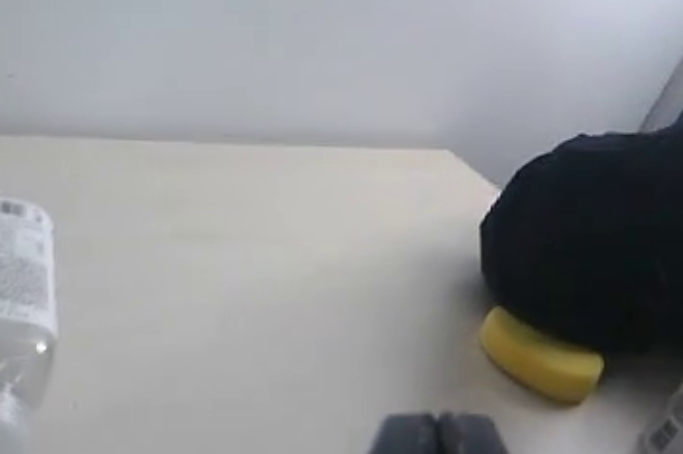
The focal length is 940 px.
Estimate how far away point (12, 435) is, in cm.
42.3
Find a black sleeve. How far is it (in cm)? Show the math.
Position in the image: (616, 235)
Endpoints: (601, 135), (647, 347)
Apparent size = √((647 − 601)² + (347 − 135)²) = 217 px
Actual size ≈ 18.5 cm
Distance from the camera = focal length × actual size / apparent size = 940 × 18.5 / 217 = 80.1 cm
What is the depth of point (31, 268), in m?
0.497
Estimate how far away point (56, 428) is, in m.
0.495
